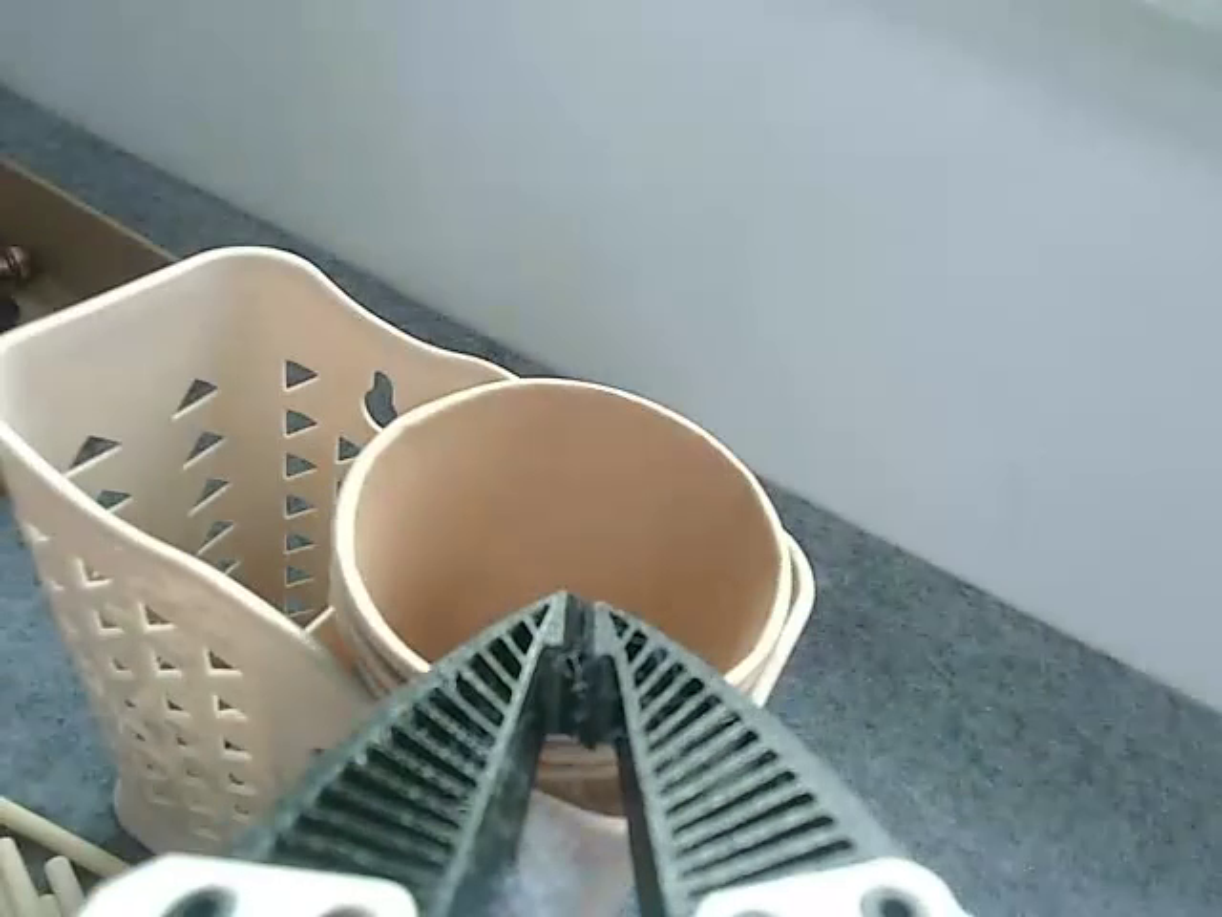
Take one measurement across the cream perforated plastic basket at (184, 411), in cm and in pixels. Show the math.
Physical size ≈ 12.1 cm
Edge pixels: (99, 718), (297, 259)
Size in the image = sqrt((297 - 99)^2 + (718 - 259)^2) = 500 px
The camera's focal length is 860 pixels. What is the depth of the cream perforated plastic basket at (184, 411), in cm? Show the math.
Depth = focal length * physical size / size in the image = 860 * 12.1 / 500 = 20.8 cm
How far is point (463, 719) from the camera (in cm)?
10.0
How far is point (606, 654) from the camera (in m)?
0.113
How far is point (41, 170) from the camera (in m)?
0.465
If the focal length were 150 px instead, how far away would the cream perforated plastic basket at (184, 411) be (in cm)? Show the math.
Depth = focal length * physical size / size in the image = 150 * 12.1 / 500 = 3.6 cm
